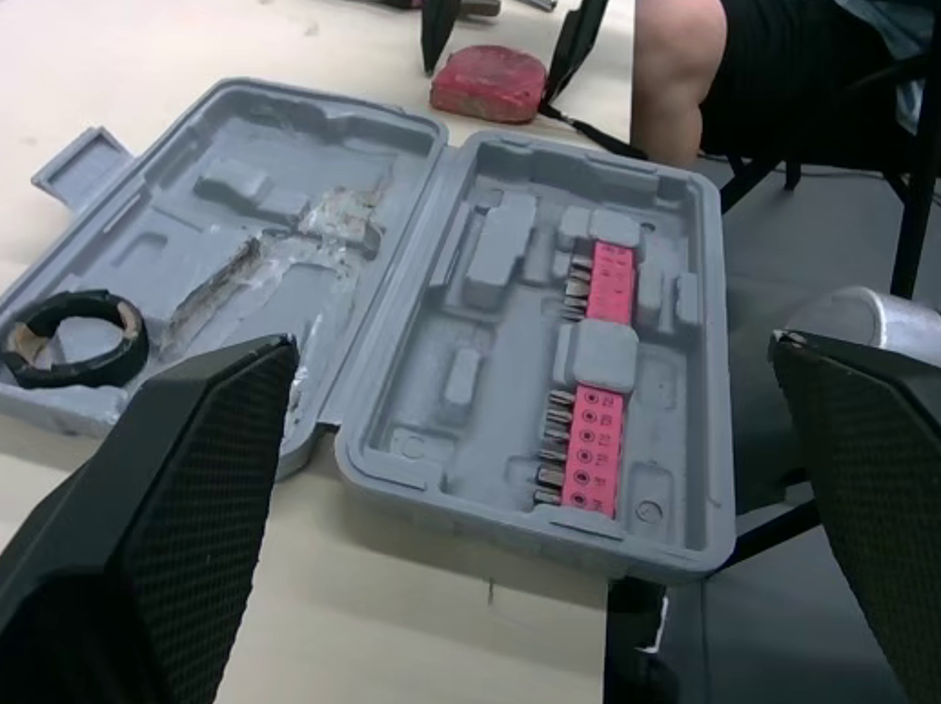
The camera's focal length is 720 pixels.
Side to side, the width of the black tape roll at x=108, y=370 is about 1.7 inches.
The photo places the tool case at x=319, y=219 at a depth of 12.0 inches.
